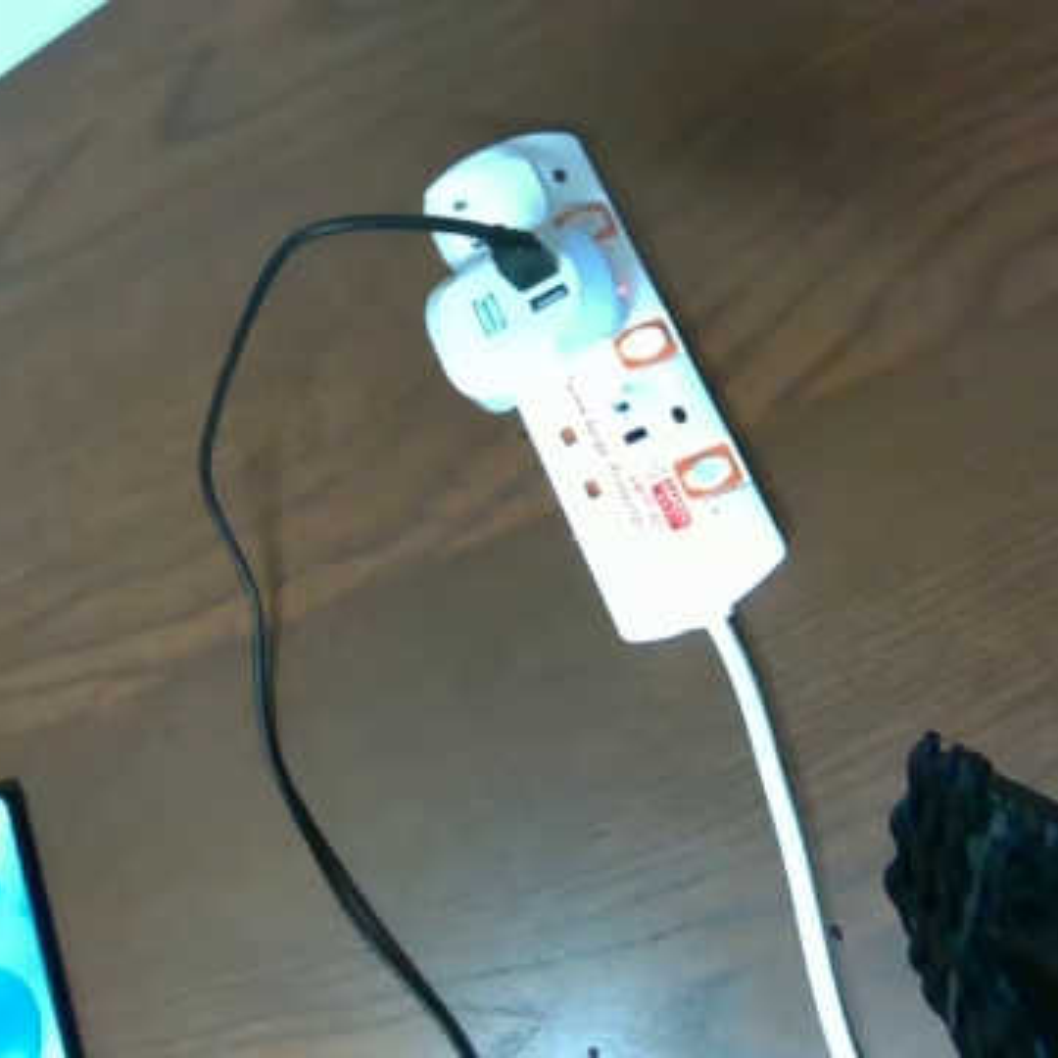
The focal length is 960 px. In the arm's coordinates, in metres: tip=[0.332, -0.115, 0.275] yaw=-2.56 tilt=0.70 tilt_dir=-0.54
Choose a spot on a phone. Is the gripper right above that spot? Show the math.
Phone: pixel (10, 1015)
Spot straight below the gripper: (656, 753)
Offset right in the image: about -0.295 m
Offset up in the image: about -0.125 m
Image right, in the arm's axes = (cos(yaw), sin(yaw)) = (cos(-2.56), sin(-2.56)) = (-0.836, -0.549)
Image up, in the arm's axes = (-sin(yaw), cos(yaw)) = (0.549, -0.836)
Move = offset right * image right + offset up * image up = -0.295 * (-0.836, -0.549) + (-0.125) * (0.549, -0.836) = (0.178, 0.266) m
New position = tip + move = (0.332, -0.115) + (0.178, 0.266) = (0.510, 0.151) m
Length of the move = sqrt(0.178^2 + 0.266^2) = 0.320 m
Lined up (within 0.02 m)? 0.320 >= 0.02, so no
